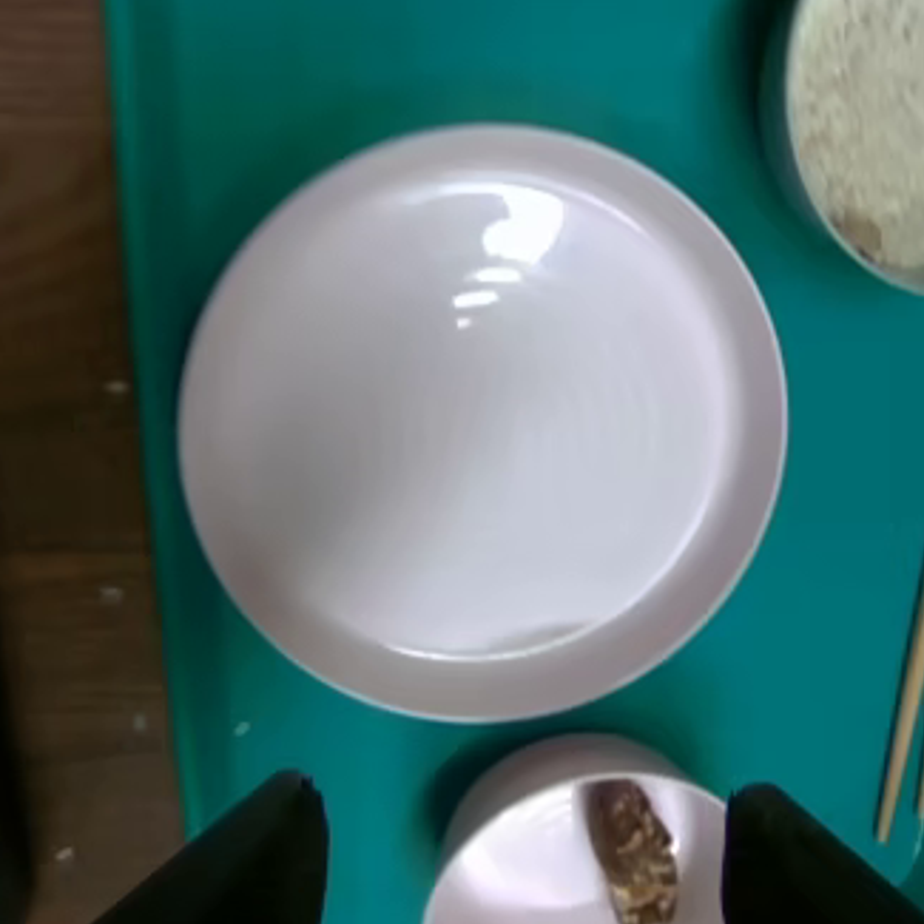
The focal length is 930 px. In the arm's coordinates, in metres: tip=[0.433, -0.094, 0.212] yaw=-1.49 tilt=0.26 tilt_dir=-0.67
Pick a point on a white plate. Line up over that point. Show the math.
White plate: at (484, 402)
Going straight down, the gripper lands at: (407, 427)
Error right in the image: about 0.025 m
Error up in the image: about 0.007 m
Image right, in the arm's axes = (cos(yaw), sin(yaw)) = (cos(-1.49), sin(-1.49)) = (0.081, -0.997)
Image up, in the arm's axes = (-sin(yaw), cos(yaw)) = (0.997, 0.081)
Move = error right * image right + error up * image up = 0.025 * (0.081, -0.997) + 0.007 * (0.997, 0.081) = (0.009, -0.024) m
Goal = tip + move = (0.433, -0.094) + (0.009, -0.024) = (0.442, -0.118) m
Distance to move = sqrt(0.009^2 + (-0.024)^2) = 0.026 m
Lined up before moving (within 0.02 m)? 0.026 >= 0.02, so no
